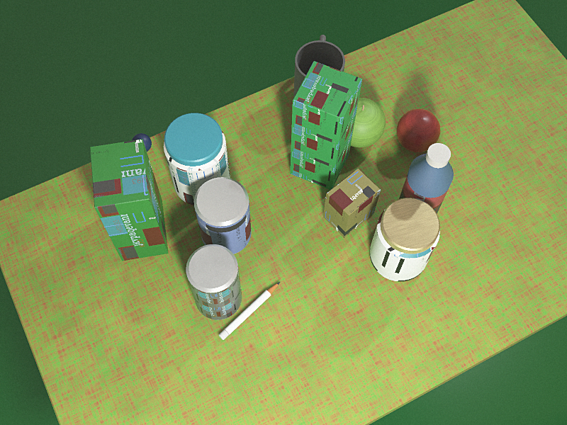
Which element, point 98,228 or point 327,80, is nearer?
point 327,80

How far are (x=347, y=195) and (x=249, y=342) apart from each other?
0.245 m

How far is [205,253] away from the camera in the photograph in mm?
914

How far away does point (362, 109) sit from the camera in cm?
107.0

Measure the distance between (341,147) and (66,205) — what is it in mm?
422

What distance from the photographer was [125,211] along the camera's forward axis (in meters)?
0.904

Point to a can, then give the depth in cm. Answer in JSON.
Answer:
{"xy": [215, 281], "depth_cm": 89.8}

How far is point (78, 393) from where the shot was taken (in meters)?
0.956

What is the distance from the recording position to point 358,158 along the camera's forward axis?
3.668ft

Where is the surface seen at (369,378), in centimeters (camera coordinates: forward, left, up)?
(96.8, -11.6, -22.5)

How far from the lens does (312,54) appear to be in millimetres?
1118

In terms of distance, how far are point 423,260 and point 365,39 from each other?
155.5 cm

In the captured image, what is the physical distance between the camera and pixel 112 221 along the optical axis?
3.024 ft

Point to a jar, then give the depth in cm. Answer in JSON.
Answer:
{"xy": [195, 153], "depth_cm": 96.5}

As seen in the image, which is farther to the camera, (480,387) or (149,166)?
(480,387)

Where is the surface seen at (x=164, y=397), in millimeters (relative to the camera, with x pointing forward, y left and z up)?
(955, 159, -246)

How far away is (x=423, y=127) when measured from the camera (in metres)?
1.068

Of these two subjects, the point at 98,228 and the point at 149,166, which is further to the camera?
the point at 98,228

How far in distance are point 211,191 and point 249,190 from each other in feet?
0.439
